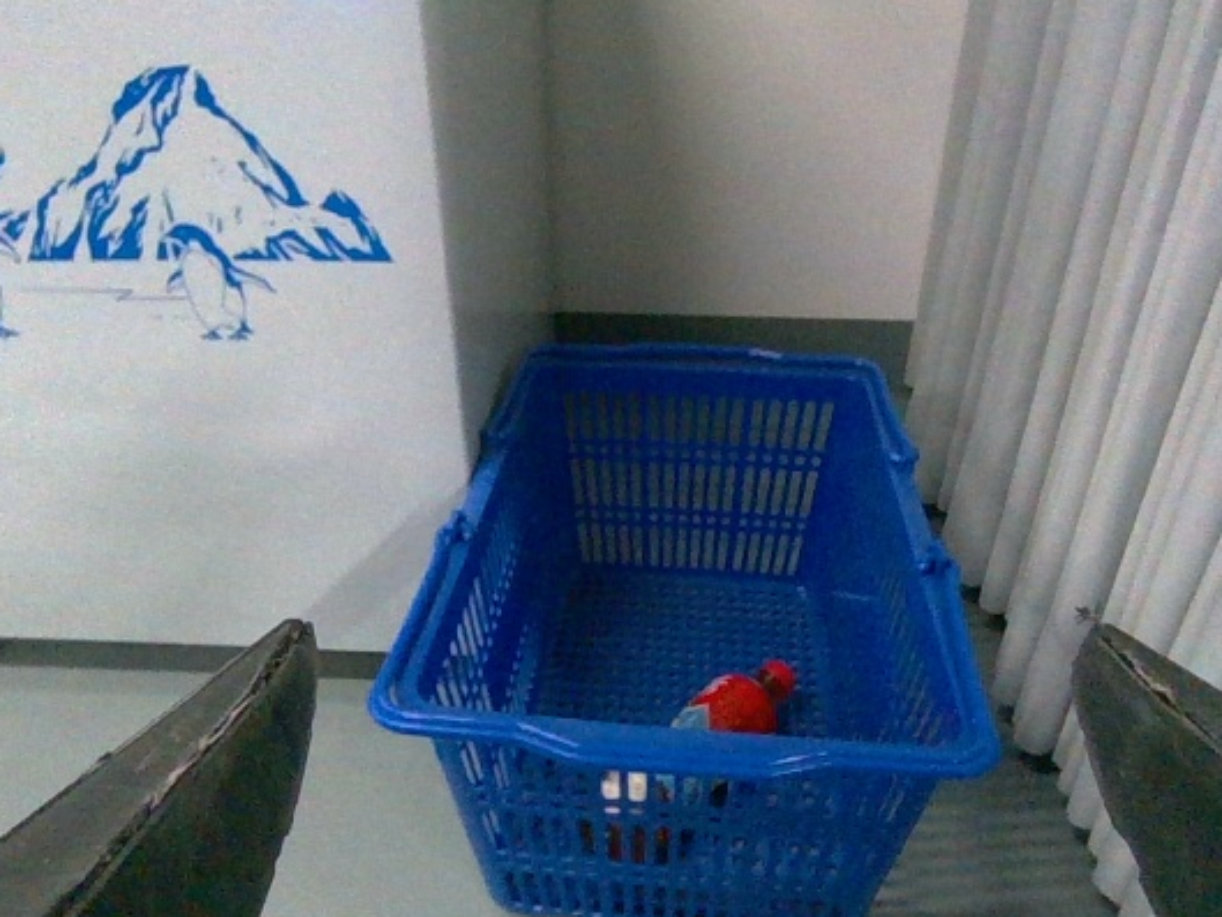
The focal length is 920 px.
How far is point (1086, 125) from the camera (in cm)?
67.3
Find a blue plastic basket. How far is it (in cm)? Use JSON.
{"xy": [696, 465], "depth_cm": 91.5}
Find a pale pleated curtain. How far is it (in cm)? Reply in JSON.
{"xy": [1167, 301], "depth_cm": 55.6}
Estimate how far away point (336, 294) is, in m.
0.62
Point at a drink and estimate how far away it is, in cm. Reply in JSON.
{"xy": [733, 701], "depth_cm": 75.4}
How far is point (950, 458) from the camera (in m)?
1.00
